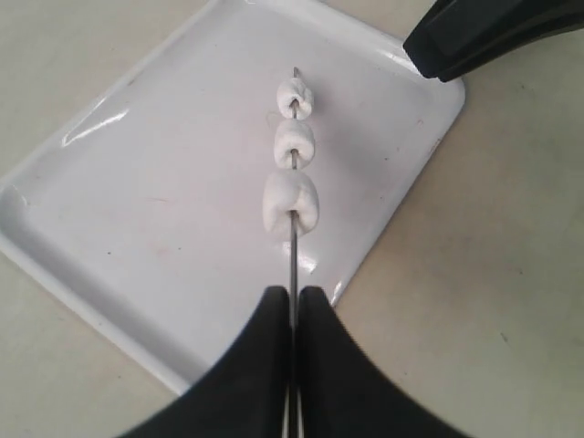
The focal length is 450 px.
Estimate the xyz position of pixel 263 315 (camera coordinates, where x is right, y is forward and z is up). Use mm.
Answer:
(-6, 98, -25)

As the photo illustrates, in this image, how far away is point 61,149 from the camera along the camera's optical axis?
0.272 metres

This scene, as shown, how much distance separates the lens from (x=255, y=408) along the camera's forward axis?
0.066m

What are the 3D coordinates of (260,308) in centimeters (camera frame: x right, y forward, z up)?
(-0.7, 10.1, -2.5)

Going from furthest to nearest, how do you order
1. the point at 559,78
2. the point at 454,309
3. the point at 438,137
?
the point at 559,78, the point at 438,137, the point at 454,309

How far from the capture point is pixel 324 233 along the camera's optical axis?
0.847 feet

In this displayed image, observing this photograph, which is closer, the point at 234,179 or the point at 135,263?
the point at 135,263

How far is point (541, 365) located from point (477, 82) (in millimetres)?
187

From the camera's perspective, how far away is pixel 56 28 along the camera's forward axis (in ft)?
1.069

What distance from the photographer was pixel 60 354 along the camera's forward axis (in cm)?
22.6

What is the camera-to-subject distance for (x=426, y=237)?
0.260m

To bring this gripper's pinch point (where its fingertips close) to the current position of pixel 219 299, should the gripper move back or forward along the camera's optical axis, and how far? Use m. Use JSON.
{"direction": "forward", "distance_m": 0.119}

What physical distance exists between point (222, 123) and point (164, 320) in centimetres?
12.7

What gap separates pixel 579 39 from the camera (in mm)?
342

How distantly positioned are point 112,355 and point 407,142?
0.209m

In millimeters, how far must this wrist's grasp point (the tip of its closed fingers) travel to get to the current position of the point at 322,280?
126

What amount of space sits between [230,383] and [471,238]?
0.720 ft

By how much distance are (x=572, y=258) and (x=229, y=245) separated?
19.4cm

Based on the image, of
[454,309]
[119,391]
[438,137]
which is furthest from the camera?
[438,137]

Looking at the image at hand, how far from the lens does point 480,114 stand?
303mm

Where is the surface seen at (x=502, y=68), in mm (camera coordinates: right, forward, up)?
(151, 323, 93)

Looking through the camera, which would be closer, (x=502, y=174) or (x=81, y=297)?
(x=81, y=297)

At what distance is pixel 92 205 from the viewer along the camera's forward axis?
25.9 cm

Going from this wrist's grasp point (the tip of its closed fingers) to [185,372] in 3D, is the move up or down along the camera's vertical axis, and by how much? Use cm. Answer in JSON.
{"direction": "down", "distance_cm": 5.2}

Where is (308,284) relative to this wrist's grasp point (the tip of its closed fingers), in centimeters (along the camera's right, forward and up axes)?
(0.8, 12.5, -1.5)

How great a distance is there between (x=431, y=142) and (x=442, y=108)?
31 mm

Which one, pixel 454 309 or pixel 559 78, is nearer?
pixel 454 309
